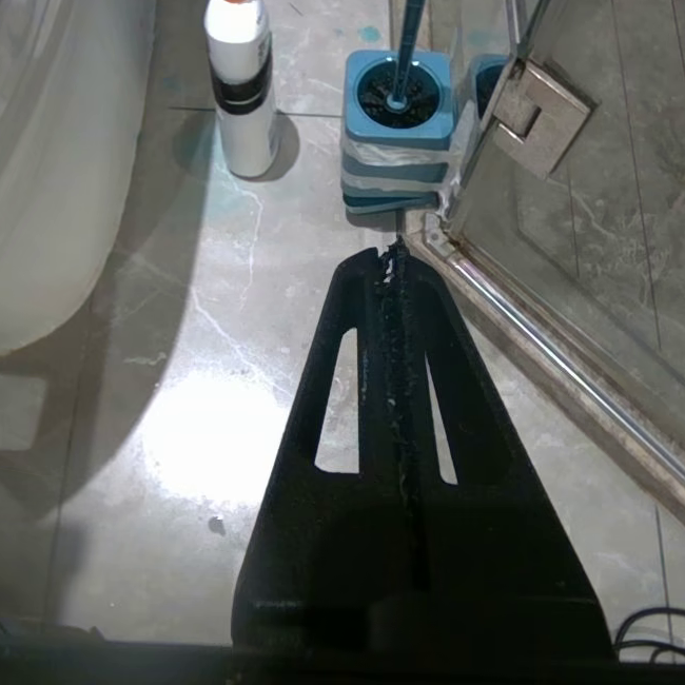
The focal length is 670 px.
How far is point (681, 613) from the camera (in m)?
0.64
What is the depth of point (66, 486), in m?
0.67
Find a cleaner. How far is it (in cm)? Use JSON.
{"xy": [237, 17], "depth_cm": 57.0}
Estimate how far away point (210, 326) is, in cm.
72.2
